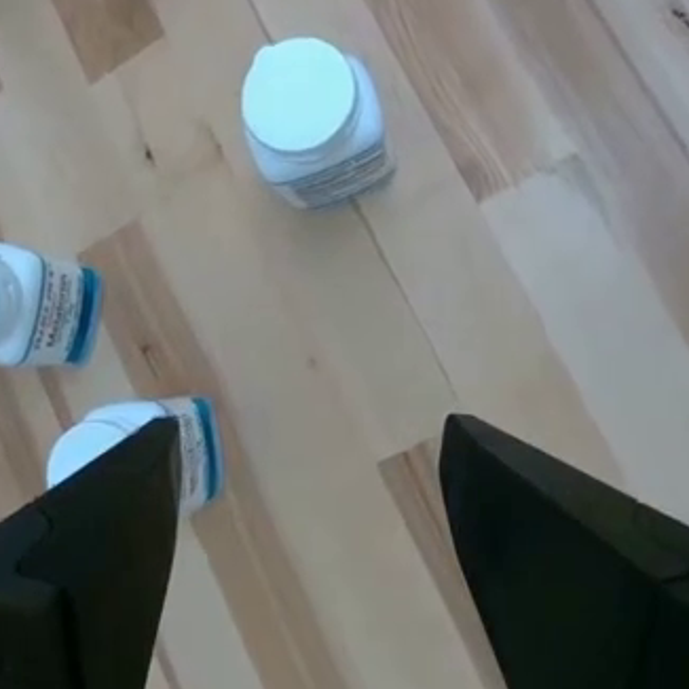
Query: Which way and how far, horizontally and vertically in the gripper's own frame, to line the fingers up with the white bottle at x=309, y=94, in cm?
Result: Right 0.8 centimeters, then up 5.0 centimeters.
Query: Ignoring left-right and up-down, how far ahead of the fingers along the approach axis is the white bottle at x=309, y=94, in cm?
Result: About 14.5 centimeters.
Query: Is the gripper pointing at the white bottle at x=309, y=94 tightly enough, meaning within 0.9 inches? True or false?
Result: False.
